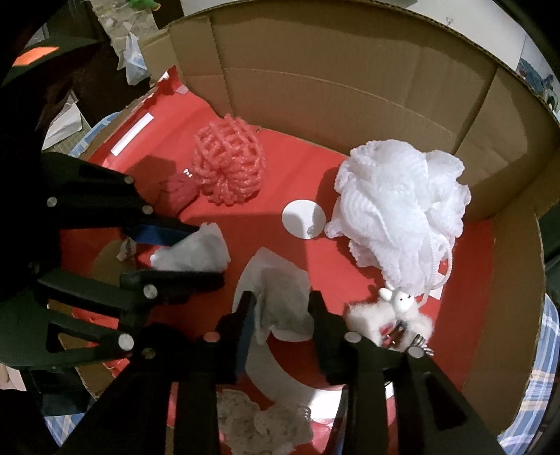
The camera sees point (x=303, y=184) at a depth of 7 inches.
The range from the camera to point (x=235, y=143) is 4 inches.
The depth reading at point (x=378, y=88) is 4 inches.
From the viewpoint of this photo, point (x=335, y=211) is 5 inches away.
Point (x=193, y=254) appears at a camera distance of 5 inches.
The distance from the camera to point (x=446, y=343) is 4 inches.
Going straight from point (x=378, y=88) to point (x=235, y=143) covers 4 inches.
